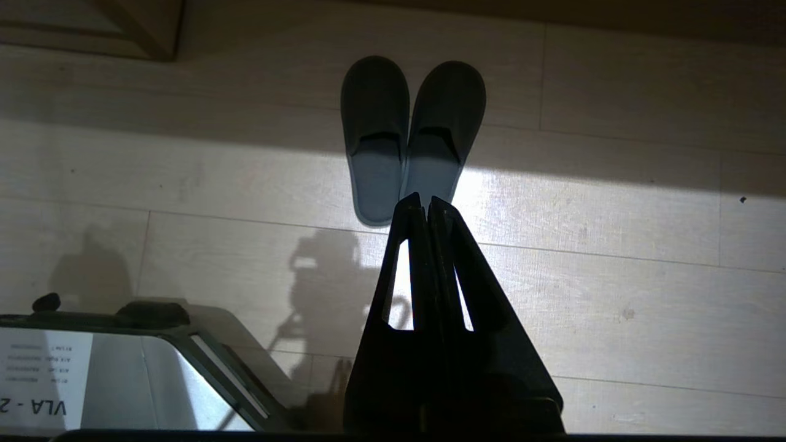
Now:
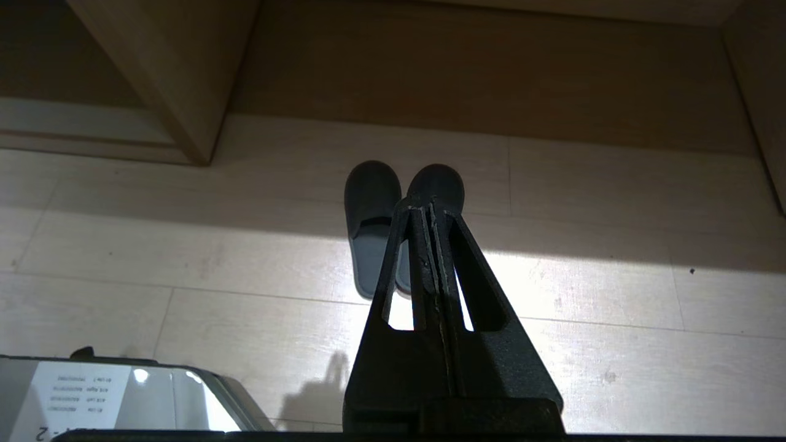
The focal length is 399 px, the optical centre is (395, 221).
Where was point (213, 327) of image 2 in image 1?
[199, 255]
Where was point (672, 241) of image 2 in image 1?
[726, 164]
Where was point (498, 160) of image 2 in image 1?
[530, 56]
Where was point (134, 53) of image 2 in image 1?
out of view
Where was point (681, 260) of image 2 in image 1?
[732, 187]
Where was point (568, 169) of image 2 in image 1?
[616, 70]
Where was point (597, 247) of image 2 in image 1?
[637, 169]
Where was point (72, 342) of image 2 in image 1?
[43, 270]
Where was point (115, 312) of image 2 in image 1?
[89, 238]
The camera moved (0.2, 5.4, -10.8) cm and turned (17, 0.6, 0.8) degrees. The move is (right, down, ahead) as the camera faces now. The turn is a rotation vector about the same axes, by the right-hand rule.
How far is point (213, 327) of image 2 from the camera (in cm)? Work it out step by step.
Match in image 1: (199, 255)
Lens distortion: small
Corrected for the turn = (199, 255) rotated by (-17, -0.6, -0.8) degrees = (180, 385)
Disparity in y = 385 - 327 = 58 px
Pixels from centre = 385 - 221 = 164 px
Depth = (focal length * move down - pixels from centre * move ahead) / disparity = (399 * 5.4 - 164 * (-10.8)) / 58 = (2154.6 - (-1771.2)) / 58 = 3925.8 / 58 = 67.7 cm
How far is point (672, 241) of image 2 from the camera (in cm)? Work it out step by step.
Match in image 1: (726, 164)
Lens distortion: small
Corrected for the turn = (726, 164) rotated by (-17, -0.6, -0.8) degrees = (719, 279)
Disparity in x = 719 - 672 = 47 px
Pixels from centre = 719 - 395 = 324 px
Depth = (focal length * move right - pixels from centre * move ahead) / disparity = (399 * 0.2 - 324 * (-10.8)) / 47 = (79.8 - (-3499.2)) / 47 = 3579 / 47 = 76.1 cm
